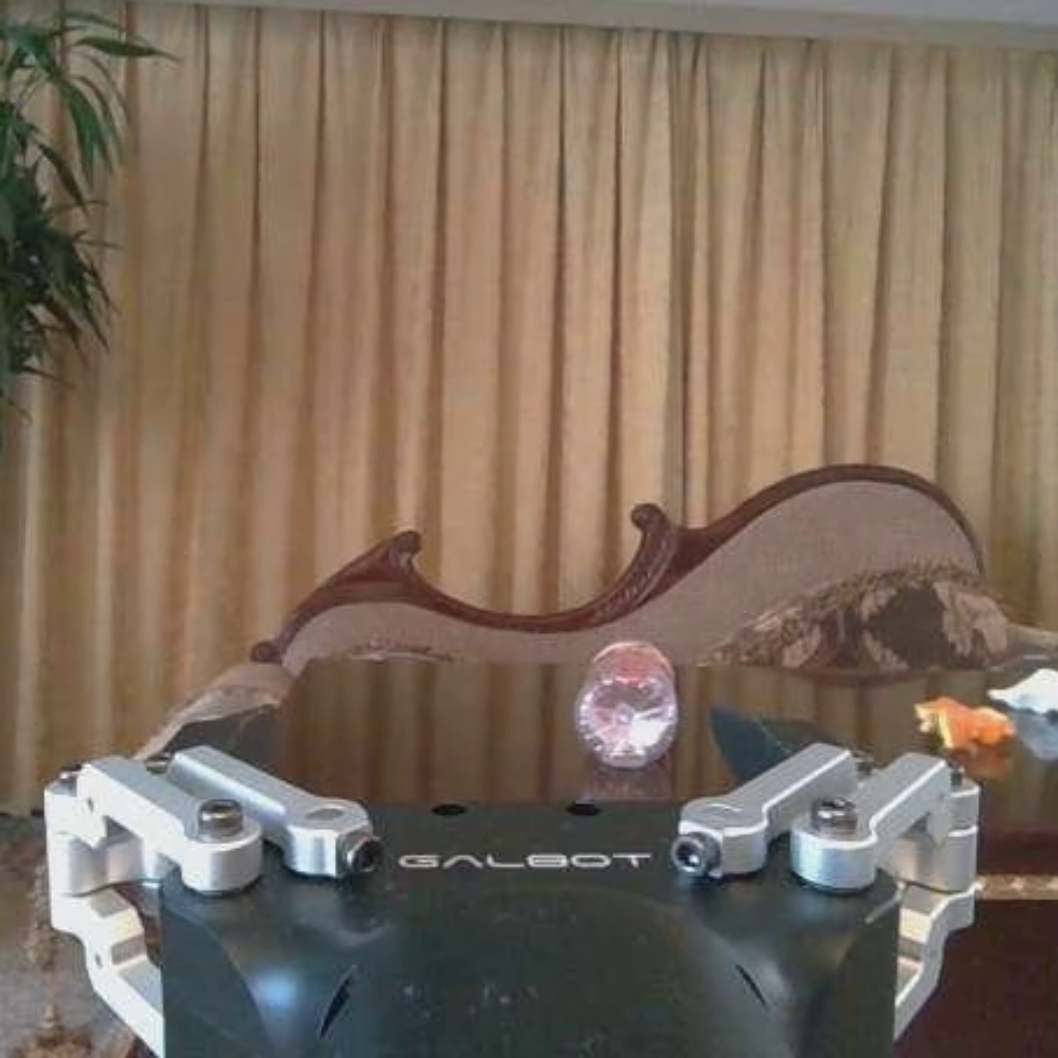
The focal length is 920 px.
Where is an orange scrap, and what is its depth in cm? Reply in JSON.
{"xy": [965, 725], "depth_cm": 63.4}
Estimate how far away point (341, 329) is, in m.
2.616
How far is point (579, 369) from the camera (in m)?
2.626
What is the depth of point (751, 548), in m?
2.114
